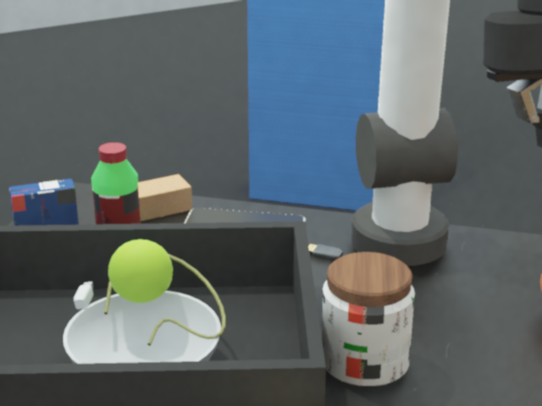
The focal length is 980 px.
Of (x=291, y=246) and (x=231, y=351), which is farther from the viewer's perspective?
(x=291, y=246)

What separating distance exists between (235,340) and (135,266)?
0.130 m

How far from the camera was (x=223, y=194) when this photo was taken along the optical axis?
2.645 m

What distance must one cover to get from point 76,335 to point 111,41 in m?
3.110

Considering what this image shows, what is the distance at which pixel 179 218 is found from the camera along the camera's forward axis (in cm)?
120.3

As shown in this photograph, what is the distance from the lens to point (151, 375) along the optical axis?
80.0 centimetres

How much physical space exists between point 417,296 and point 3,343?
0.429 metres

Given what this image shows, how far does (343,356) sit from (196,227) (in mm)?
229

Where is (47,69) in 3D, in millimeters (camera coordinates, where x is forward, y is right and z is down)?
(3576, -821, -489)

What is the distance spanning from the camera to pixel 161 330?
3.140ft

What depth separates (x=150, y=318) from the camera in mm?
962

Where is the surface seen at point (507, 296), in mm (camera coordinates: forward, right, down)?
(1042, 253, 100)

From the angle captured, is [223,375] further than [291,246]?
No

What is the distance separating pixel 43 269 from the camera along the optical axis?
1036 millimetres

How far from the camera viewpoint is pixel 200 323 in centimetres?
94.1

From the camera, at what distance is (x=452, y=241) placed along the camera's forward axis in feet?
3.777

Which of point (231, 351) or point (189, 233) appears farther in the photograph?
point (189, 233)
